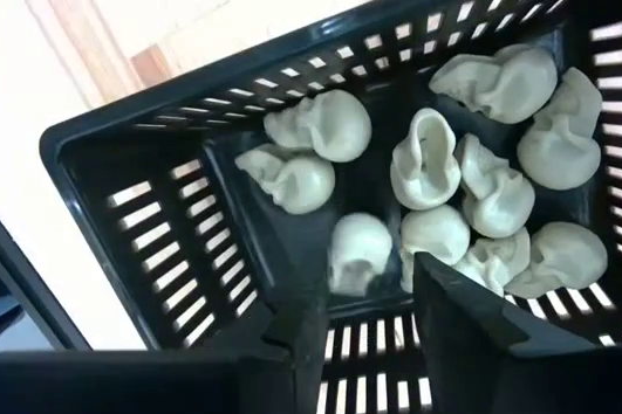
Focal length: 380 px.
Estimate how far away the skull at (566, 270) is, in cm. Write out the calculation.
Actual size: about 2.1 cm
Endpoints: (531, 251), (589, 283)
Size in pixels = sqrt((589 - 531)^2 + (283 - 251)^2) = 66 px
Distance = focal length * actual size / size in pixels = 380 * 2.1 / 66 = 12.1 cm
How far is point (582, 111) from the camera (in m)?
0.107
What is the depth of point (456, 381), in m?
0.076
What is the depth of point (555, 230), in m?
0.125
